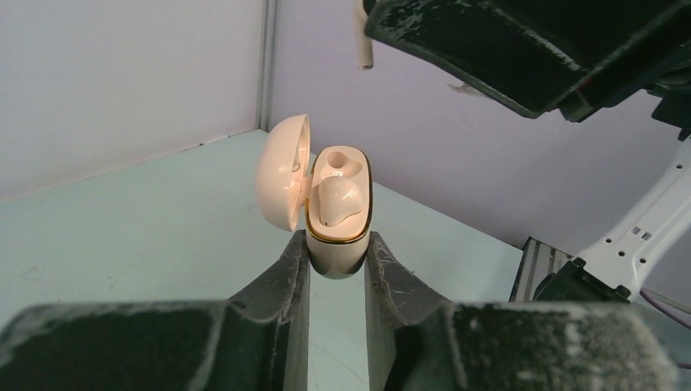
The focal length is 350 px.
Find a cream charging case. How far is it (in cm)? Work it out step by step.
Position in the image: (332, 191)
Opposite edges: (267, 138), (368, 240)
Span in the image = √((368 − 267)² + (240 − 138)²) = 144 px
Real span ≈ 4.8 cm
Depth = focal length × real span / span in the image = 350 × 4.8 / 144 = 11.7 cm
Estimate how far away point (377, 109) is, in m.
0.795
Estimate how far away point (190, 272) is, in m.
0.482
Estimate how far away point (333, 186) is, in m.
0.114
